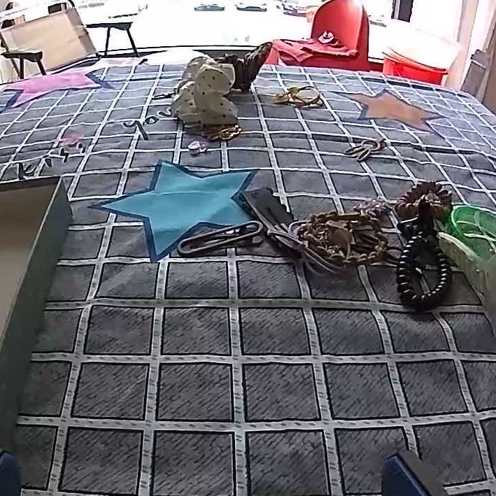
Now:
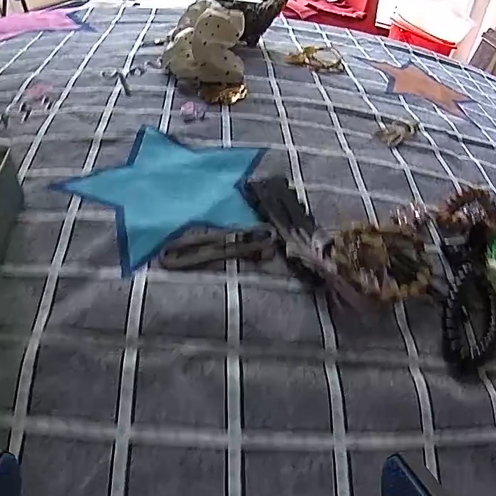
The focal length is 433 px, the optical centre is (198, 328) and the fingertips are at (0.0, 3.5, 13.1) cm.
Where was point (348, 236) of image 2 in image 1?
[315, 221]
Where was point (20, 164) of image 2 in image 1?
[67, 191]
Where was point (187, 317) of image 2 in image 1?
[199, 284]
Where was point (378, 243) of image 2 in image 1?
[342, 226]
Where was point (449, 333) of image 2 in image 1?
[402, 284]
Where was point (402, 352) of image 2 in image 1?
[365, 300]
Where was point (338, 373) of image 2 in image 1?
[313, 316]
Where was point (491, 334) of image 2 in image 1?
[442, 285]
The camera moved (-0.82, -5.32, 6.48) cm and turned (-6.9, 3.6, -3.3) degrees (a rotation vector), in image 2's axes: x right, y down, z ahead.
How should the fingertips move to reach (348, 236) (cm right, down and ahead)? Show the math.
Same point in image 1: (315, 221)
Lens distortion: large, but it mostly cancels out here
Corrected for the turn = (315, 221) rotated by (6.9, -3.6, 3.3) degrees = (298, 172)
Disparity in y = 172 - 236 = -64 px
Pixels from centre = 172 - 328 = -156 px
Depth = (focal length × move down - pixels from centre × move ahead) / disparity = (433 × (-5.32) - (-156) × 6.48) / (-64) = (-2303.56 - (-1010.88)) / (-64) = -1292.68 / (-64) = 20.2 cm
Right of the camera ≈ 7.4 cm
Down from the camera ≈ -4.5 cm
Offset = (right, down, depth) - fingertips = (7.4, -4.5, 20.2) - (0.0, 3.5, 13.1) = (7.4, -8.0, 7.1) cm
Between the fingers? no
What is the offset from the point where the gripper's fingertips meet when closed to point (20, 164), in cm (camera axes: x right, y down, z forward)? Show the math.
Same point in image 1: (67, 191)
Lens distortion: too large to triangulate
Estimated depth ≈ 24.9 cm
Right of the camera ≈ -11.5 cm
Down from the camera ≈ -10.6 cm
Offset = (right, down, depth) - fingertips = (-11.5, -10.6, 24.9) - (0.0, 3.5, 13.1) = (-11.5, -14.1, 11.8) cm
Between the fingers? no
